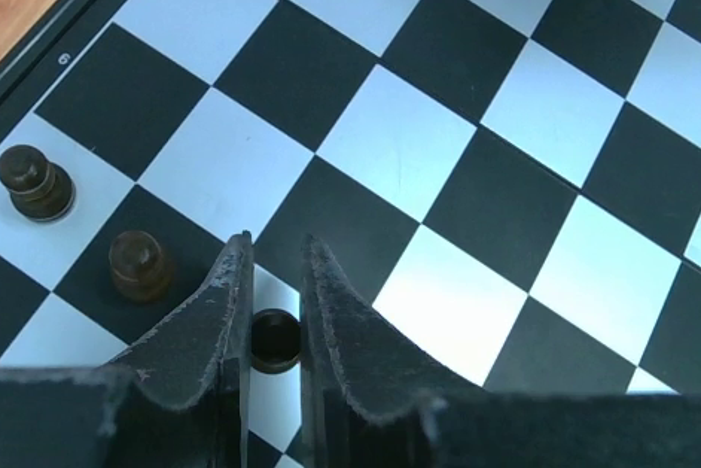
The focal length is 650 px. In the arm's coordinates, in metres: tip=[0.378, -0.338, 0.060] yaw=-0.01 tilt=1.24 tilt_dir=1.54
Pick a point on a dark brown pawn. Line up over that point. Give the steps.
Dark brown pawn: pixel (36, 184)
Spot straight below the gripper: (274, 272)
Error right in the image ≈ -0.057 m
Error up in the image ≈ 0.013 m
Image right, in the arm's axes = (cos(yaw), sin(yaw)) = (cos(-0.01), sin(-0.01)) = (1.000, -0.010)
Image up, in the arm's axes = (-sin(yaw), cos(yaw)) = (0.010, 1.000)
Move = error right × image right + error up × image up = -0.057 × (1.000, -0.010) + 0.013 × (0.010, 1.000) = (-0.057, 0.014) m
Goal = tip + move = (0.378, -0.338) + (-0.057, 0.014) = (0.321, -0.324) m
Distance to move = √((-0.057)² + 0.014²) = 0.059 m
Lined up before moving (within 0.02 m)? 0.059 ≥ 0.02, so no
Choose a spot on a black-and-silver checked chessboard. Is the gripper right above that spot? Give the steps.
Black-and-silver checked chessboard: pixel (474, 42)
Spot straight below the gripper: (274, 272)
Error right in the image ≈ 0.060 m
Error up in the image ≈ 0.074 m
Image right, in the arm's axes = (cos(yaw), sin(yaw)) = (cos(-0.01), sin(-0.01)) = (1.000, -0.010)
Image up, in the arm's axes = (-sin(yaw), cos(yaw)) = (0.010, 1.000)
Move = error right × image right + error up × image up = 0.060 × (1.000, -0.010) + 0.074 × (0.010, 1.000) = (0.061, 0.073) m
Goal = tip + move = (0.378, -0.338) + (0.061, 0.073) = (0.439, -0.265) m
Distance to move = √(0.061² + 0.073²) = 0.095 m
Lined up (within 0.02 m)? 0.095 ≥ 0.02, so no
